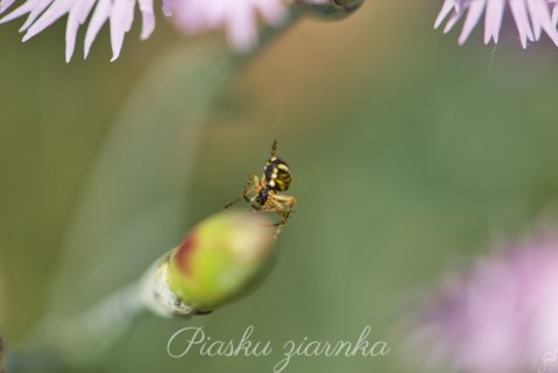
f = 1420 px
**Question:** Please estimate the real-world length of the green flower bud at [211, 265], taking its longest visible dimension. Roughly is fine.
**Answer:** 1 cm.

